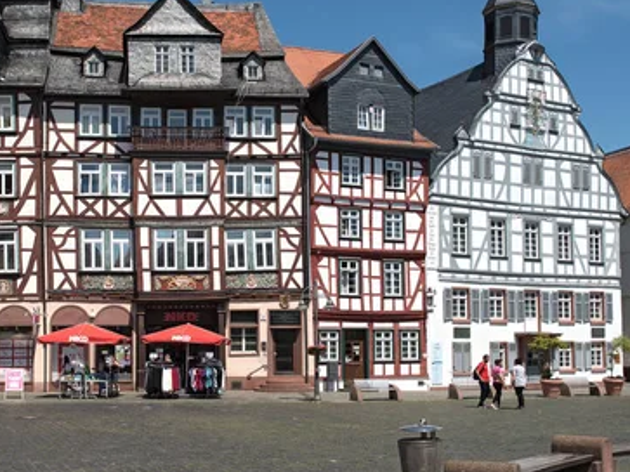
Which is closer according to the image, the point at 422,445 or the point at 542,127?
the point at 422,445

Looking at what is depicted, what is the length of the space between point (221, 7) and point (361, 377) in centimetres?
1678

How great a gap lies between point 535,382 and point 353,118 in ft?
48.4

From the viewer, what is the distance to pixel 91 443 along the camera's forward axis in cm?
2047

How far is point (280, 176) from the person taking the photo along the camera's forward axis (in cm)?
4700

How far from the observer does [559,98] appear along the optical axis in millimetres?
56607

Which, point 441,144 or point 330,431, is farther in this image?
point 441,144

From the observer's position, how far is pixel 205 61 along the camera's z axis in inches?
1818

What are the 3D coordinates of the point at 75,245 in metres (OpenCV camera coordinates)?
(-9.05, 0.36, 45.29)

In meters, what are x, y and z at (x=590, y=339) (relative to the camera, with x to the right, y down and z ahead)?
(12.82, 4.79, 56.86)

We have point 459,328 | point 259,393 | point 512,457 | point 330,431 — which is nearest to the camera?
point 512,457

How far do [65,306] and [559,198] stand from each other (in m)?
24.0

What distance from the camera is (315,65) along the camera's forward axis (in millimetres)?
53665

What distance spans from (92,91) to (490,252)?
19183 millimetres

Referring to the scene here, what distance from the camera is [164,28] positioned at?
1806 inches

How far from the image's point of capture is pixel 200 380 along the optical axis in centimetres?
3965

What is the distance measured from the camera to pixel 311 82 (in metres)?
51.0

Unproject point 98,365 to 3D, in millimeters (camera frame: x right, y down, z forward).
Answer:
(-8157, 4864, 45233)

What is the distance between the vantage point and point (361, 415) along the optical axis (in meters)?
29.9

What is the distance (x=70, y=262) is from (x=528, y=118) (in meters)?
22.5

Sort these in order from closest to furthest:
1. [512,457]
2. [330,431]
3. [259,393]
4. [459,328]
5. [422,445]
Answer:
[422,445] → [512,457] → [330,431] → [259,393] → [459,328]

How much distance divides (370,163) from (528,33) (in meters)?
12.9
